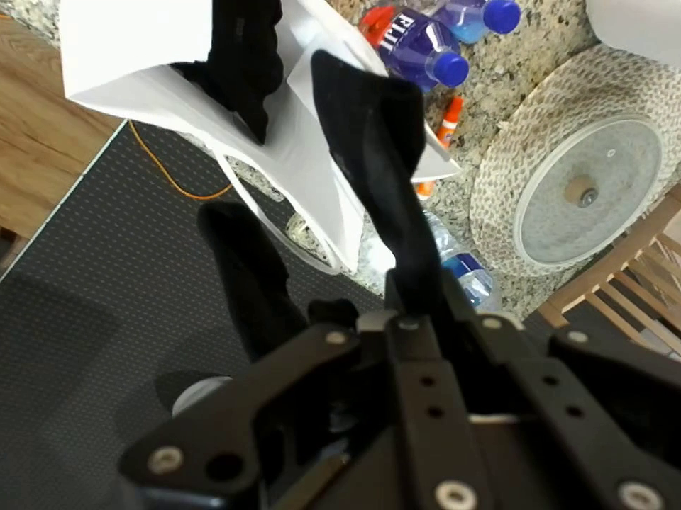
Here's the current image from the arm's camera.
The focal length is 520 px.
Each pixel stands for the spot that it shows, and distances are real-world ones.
[INFO] direct distance pixel (484, 332)–pixel (598, 115): 68.2cm.
[INFO] depth at pixel (484, 332): 12.5cm.
[INFO] measured distance pixel (618, 348) to pixel (206, 360): 204.9cm.
[INFO] depth offset pixel (206, 360) relative to pixel (198, 197): 41.3cm.
